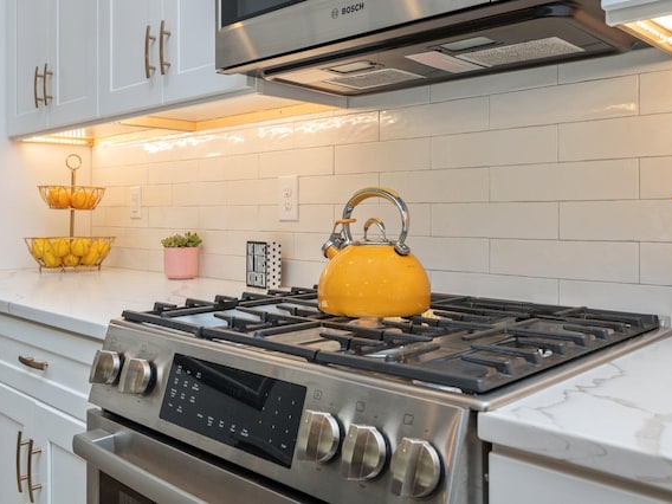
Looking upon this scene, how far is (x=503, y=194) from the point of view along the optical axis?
56.3 inches

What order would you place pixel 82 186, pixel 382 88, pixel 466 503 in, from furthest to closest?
pixel 82 186 > pixel 382 88 > pixel 466 503

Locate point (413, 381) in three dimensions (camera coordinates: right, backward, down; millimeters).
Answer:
(92, -795, 154)

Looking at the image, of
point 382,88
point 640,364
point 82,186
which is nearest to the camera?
point 640,364

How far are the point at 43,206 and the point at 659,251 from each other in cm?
226

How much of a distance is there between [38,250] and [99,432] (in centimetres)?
144

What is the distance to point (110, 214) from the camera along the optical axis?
8.71 feet

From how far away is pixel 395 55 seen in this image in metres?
1.28

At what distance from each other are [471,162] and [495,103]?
14cm

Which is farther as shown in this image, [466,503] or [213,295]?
[213,295]

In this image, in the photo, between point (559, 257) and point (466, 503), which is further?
point (559, 257)

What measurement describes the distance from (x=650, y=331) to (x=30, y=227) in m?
2.28

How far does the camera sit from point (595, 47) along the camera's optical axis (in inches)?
47.7

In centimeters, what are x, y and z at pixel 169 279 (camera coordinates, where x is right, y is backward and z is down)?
(-54, -216, 9)

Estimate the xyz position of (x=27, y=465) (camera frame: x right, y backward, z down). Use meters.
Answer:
(-0.75, -1.63, 0.52)

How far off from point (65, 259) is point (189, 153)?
2.14ft

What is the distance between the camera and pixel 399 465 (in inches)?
28.8

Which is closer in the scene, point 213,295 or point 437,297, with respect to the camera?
point 437,297

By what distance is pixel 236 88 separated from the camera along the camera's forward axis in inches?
61.2

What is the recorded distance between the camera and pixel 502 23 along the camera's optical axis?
108cm

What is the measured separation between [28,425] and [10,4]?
167cm

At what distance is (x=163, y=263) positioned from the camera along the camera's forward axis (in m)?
2.31

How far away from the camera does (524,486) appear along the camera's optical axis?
0.69 meters
